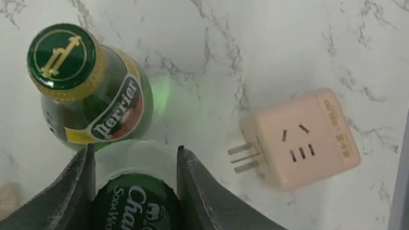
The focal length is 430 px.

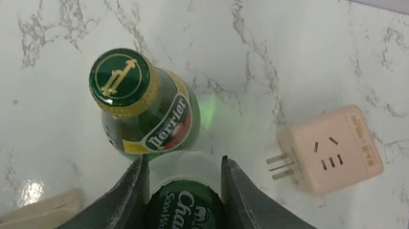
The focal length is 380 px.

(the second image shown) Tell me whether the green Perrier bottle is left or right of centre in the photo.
left
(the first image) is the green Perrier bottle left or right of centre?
left
